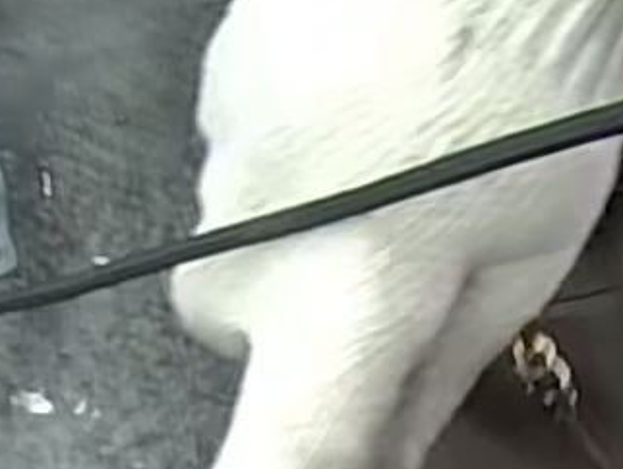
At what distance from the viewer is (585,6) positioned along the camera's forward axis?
26.1 centimetres

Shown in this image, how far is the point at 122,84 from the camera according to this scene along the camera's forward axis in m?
0.437

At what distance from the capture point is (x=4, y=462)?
0.331 metres

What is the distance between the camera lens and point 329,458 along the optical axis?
0.243 m

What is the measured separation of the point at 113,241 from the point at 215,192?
0.114 m

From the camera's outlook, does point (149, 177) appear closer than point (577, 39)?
No

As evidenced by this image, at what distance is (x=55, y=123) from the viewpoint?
1.373ft

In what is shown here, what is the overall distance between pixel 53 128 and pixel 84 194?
33mm

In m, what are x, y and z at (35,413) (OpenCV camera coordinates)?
(-0.078, 0.050, 0.341)

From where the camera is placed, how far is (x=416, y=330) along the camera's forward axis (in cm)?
25.0

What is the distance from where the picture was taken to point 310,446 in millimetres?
242

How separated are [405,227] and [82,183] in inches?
7.37

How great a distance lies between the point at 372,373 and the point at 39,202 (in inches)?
7.24

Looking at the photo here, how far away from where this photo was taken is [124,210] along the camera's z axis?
39.6 centimetres

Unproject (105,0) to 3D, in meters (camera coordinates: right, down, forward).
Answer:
(-0.081, -0.092, 0.468)

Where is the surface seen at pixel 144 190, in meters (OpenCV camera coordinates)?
(-0.056, -0.015, 0.403)

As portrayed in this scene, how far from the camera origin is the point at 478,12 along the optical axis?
26.0 cm
